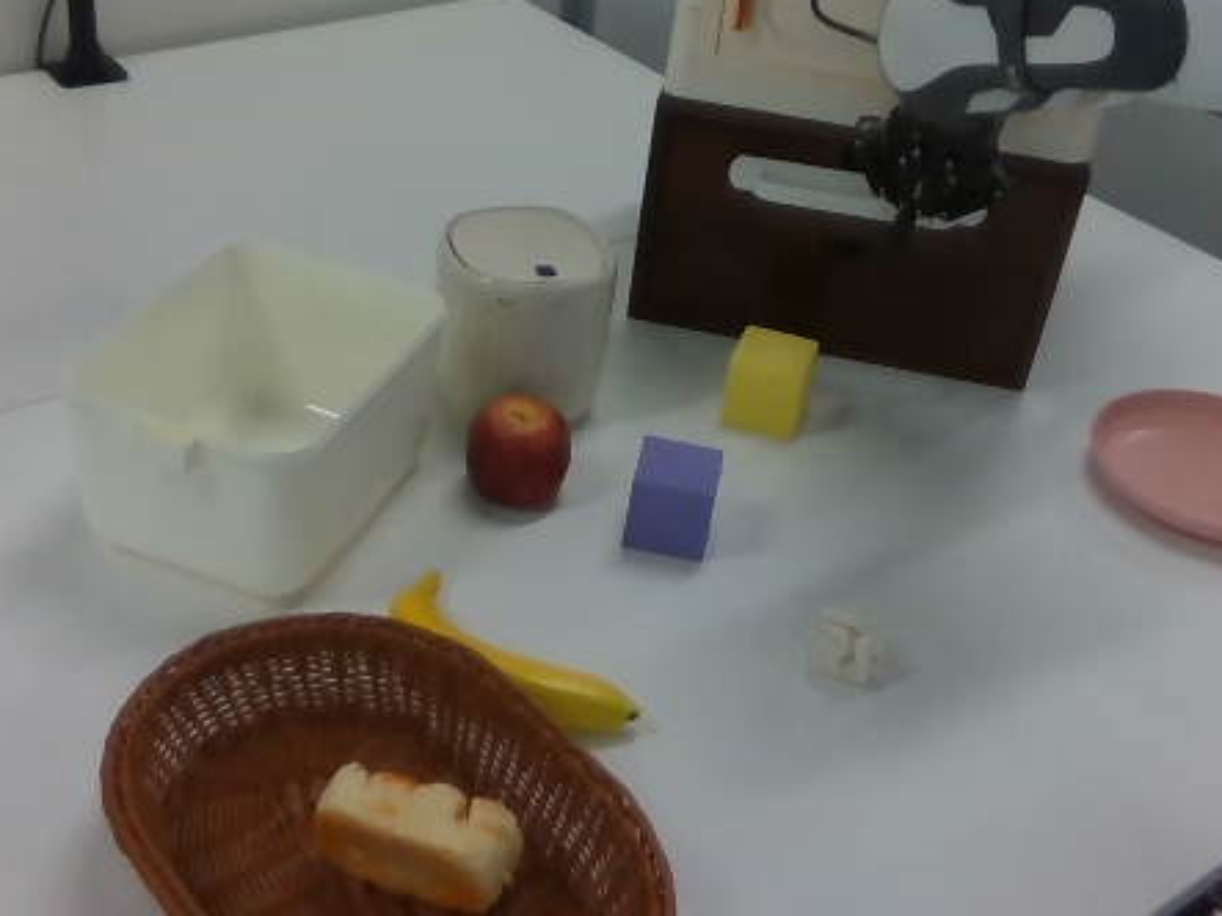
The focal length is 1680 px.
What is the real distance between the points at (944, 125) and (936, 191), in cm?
8.1
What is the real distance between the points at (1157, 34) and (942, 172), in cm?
40.2
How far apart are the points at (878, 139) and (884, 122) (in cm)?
1.5
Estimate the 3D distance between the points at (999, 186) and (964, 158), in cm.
3.5
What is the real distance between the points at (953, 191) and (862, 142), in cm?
8.6
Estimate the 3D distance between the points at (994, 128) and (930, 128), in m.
0.045
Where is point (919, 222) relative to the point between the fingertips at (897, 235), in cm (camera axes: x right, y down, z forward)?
1.1, -0.8, -2.7
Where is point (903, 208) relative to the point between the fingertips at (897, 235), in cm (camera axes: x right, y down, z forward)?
-0.4, -1.7, -3.7
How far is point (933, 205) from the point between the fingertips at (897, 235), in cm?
5.1
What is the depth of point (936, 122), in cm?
119.7
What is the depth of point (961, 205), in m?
1.271
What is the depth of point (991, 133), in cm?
120.4
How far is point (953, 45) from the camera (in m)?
0.984
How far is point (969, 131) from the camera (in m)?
1.194
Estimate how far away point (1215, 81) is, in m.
0.843
